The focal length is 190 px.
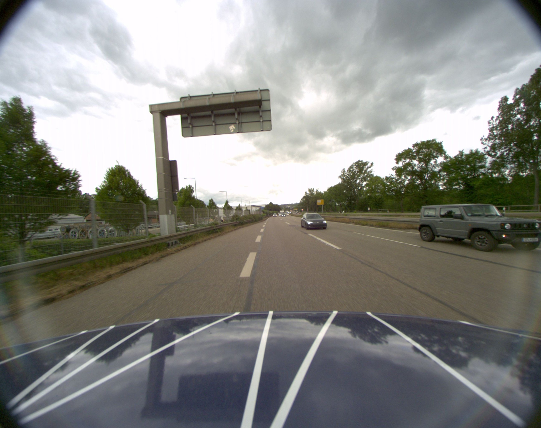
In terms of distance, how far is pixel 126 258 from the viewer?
20.2 ft

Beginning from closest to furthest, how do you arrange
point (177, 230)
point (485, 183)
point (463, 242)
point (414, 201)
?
point (463, 242)
point (177, 230)
point (485, 183)
point (414, 201)

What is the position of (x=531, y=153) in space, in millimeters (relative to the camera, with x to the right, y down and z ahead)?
(31362, -7594, 22942)

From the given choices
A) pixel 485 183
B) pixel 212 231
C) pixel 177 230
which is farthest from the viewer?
pixel 485 183

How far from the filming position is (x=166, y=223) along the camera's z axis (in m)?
8.75

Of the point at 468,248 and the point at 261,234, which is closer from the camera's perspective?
the point at 468,248

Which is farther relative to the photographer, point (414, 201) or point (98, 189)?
point (414, 201)

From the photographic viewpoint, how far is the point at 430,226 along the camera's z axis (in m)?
8.67

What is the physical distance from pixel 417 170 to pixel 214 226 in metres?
41.7

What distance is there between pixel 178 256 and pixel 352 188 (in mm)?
72612

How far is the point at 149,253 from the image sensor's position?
287 inches

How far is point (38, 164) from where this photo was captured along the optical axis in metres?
7.17

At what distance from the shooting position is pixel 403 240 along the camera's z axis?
921 centimetres

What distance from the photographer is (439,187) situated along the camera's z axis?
3755cm

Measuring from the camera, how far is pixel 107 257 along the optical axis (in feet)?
18.2

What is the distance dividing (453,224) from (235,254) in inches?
363

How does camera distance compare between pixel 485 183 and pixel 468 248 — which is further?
pixel 485 183

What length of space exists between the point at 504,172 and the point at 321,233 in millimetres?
40410

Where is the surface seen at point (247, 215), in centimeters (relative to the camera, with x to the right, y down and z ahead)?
(-387, -12, 2994)

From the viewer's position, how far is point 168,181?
29.9 ft

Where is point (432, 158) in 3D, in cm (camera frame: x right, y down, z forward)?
(3025, -1073, 3562)

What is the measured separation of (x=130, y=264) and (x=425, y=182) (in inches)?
1997

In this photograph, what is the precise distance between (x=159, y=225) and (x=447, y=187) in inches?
1716
